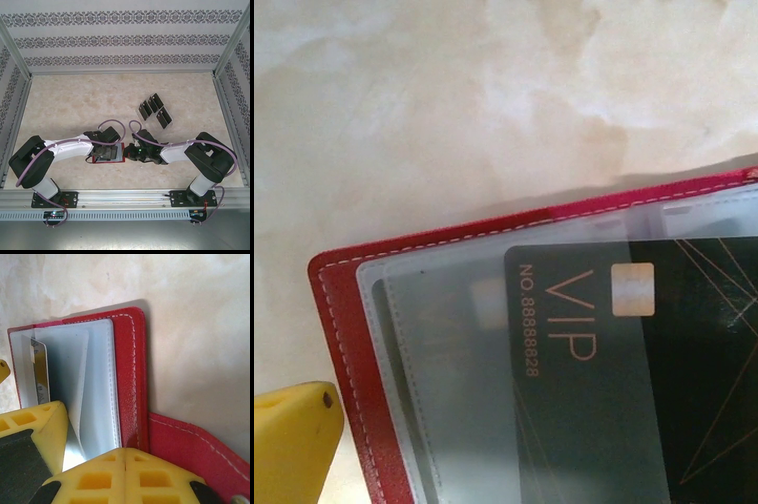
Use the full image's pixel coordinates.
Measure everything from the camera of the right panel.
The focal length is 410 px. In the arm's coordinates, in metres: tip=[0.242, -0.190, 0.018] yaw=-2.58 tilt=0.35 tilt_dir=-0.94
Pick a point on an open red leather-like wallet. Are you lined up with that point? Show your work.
Open red leather-like wallet: at (340, 316)
Where the gripper would land: (545, 406)
Error right in the image ~ -0.047 m
Error up in the image ~ 0.020 m
Image right, in the arm's axes = (cos(yaw), sin(yaw)) = (cos(-2.58), sin(-2.58)) = (-0.846, -0.533)
Image up, in the arm's axes = (-sin(yaw), cos(yaw)) = (0.533, -0.846)
Move = error right * image right + error up * image up = -0.047 * (-0.846, -0.533) + 0.020 * (0.533, -0.846) = (0.050, 0.008) m
New position = tip + move = (0.242, -0.190) + (0.050, 0.008) = (0.292, -0.182) m
Length of the move = sqrt(0.050**2 + 0.008**2) = 0.051 m
Lined up (within 0.02 m)? 0.051 >= 0.02, so no
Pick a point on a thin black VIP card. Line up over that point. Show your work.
Thin black VIP card: at (654, 347)
Where the gripper would land: (545, 406)
Error right in the image ~ 0.022 m
Error up in the image ~ 0.017 m
Image right, in the arm's axes = (cos(yaw), sin(yaw)) = (cos(-2.58), sin(-2.58)) = (-0.846, -0.533)
Image up, in the arm's axes = (-sin(yaw), cos(yaw)) = (0.533, -0.846)
Move = error right * image right + error up * image up = 0.022 * (-0.846, -0.533) + 0.017 * (0.533, -0.846) = (-0.010, -0.026) m
New position = tip + move = (0.242, -0.190) + (-0.010, -0.026) = (0.232, -0.216) m
Length of the move = sqrt((-0.010)**2 + (-0.026)**2) = 0.028 m
Already lined up (within 0.02 m)? 0.028 >= 0.02, so no
